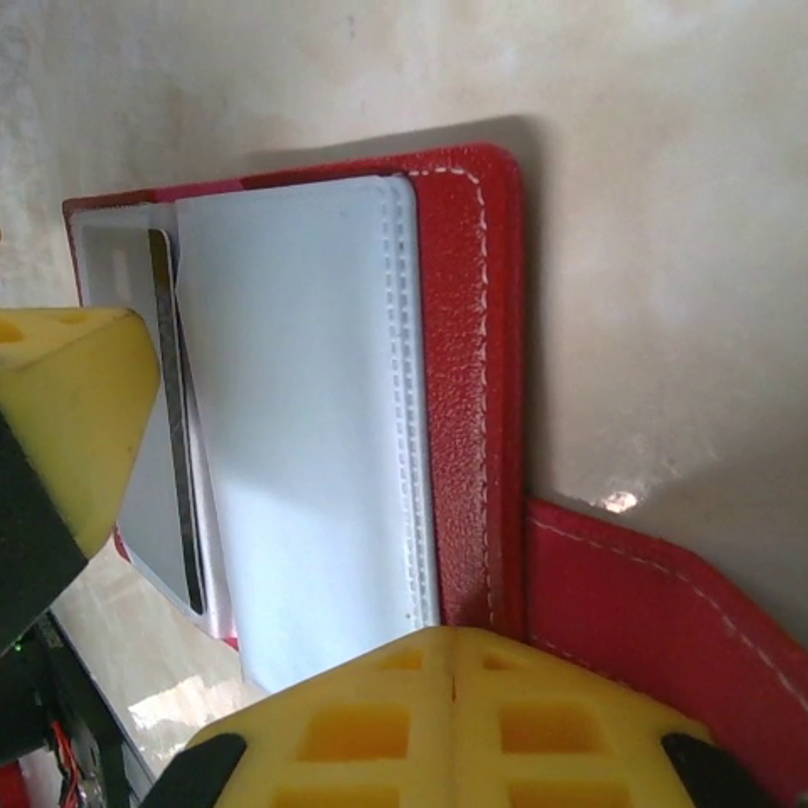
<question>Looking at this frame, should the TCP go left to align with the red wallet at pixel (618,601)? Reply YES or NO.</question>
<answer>NO</answer>
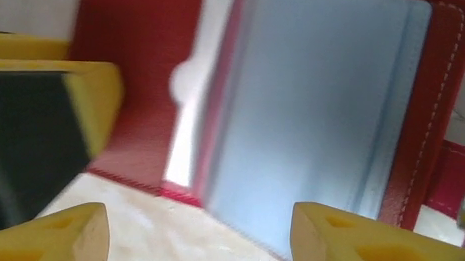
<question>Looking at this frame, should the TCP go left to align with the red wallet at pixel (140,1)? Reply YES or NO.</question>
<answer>YES</answer>
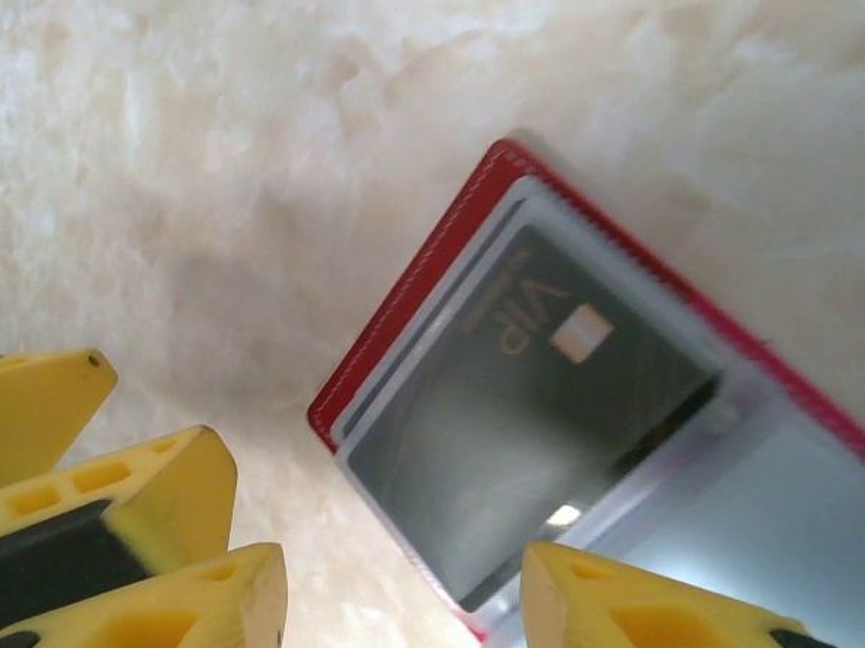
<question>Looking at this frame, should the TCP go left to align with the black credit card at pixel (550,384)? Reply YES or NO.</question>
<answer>NO</answer>
